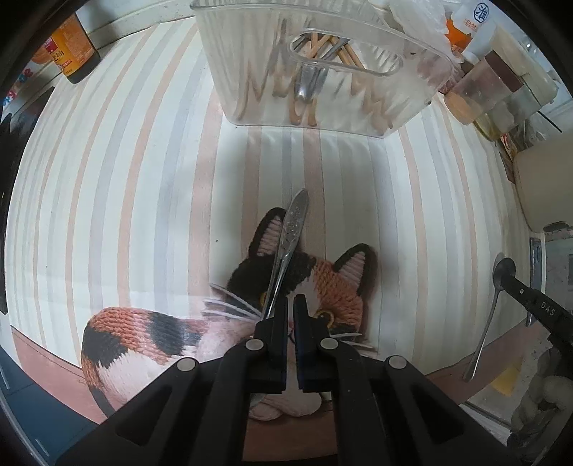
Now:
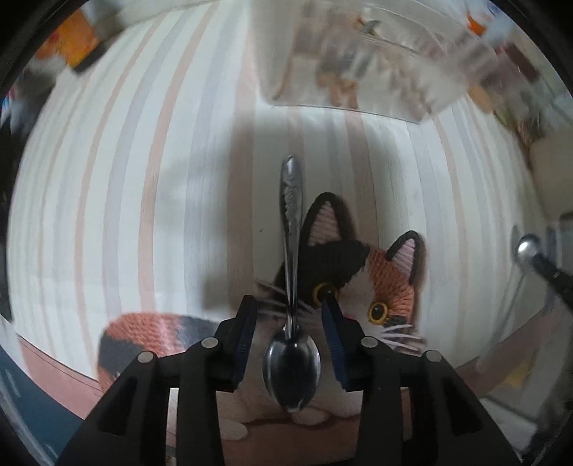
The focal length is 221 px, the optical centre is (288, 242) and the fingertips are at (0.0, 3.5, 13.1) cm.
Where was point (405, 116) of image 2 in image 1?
[366, 131]
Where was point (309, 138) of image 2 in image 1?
[265, 156]
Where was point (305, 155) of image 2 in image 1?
[260, 172]
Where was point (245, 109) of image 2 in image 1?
[212, 128]
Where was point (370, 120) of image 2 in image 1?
[328, 137]
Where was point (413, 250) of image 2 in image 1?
[363, 262]
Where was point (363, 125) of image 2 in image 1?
[320, 142]
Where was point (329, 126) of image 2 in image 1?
[286, 144]
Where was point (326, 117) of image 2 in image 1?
[284, 135]
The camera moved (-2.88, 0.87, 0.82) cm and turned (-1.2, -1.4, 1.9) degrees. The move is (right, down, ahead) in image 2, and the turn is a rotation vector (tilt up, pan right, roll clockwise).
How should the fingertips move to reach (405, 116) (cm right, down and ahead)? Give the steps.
Same point in image 1: (366, 131)
Lens distortion: too large to triangulate
Depth by eye ≈ 13.9 cm
Right of the camera ≈ 9.4 cm
Down from the camera ≈ -10.2 cm
From the fingertips = (right, down, depth) - fingertips = (9.4, -10.2, 13.9) - (0.0, 3.5, 13.1) = (9.4, -13.7, 0.8) cm
Is that point where the fingertips would close? no
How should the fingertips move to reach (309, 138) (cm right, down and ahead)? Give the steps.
Same point in image 1: (265, 156)
Lens distortion: small
Corrected for the turn = (265, 156) rotated by (1.2, 1.4, -1.9) degrees = (267, 152)
Shift in x = 267 - 309 = -42 px
Pixels from centre = 267 - 288 = -21 px
Depth = (focal length * move right - pixels from centre * move ahead) / shift = (221 * (-2.88) - (-21) * 0.82) / (-42) = (-636.48 - (-17.22)) / (-42) = -619.26 / (-42) = 14.7 cm
Right of the camera ≈ 1.5 cm
Down from the camera ≈ -7.6 cm
From the fingertips = (right, down, depth) - fingertips = (1.5, -7.6, 14.7) - (0.0, 3.5, 13.1) = (1.5, -11.1, 1.6) cm
Is that point where the fingertips would close? no
